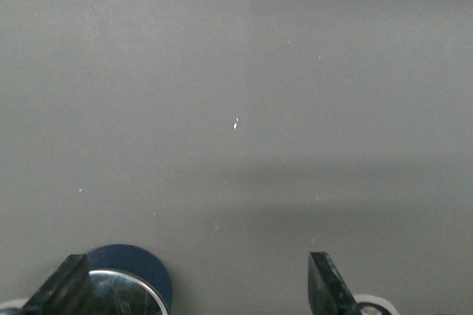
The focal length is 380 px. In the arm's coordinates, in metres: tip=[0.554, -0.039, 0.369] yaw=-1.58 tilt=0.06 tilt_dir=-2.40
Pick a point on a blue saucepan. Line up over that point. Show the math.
Blue saucepan: at (129, 304)
Where the gripper would land: (206, 146)
Error right in the picture ≈ -0.103 m
Error up in the picture ≈ -0.190 m
Picture right, in the arm's axes = (cos(yaw), sin(yaw)) = (cos(-1.58), sin(-1.58)) = (-0.009, -1.000)
Picture up, in the arm's axes = (-sin(yaw), cos(yaw)) = (1.000, -0.009)
Move = error right × picture right + error up × picture up = -0.103 × (-0.009, -1.000) + (-0.190) × (1.000, -0.009) = (-0.189, 0.105) m
Target = tip + move = (0.554, -0.039) + (-0.189, 0.105) = (0.365, 0.066) m
Distance to move = √((-0.189)² + 0.105²) = 0.216 m
Lined up before the move (within 0.02 m)? 0.216 ≥ 0.02, so no
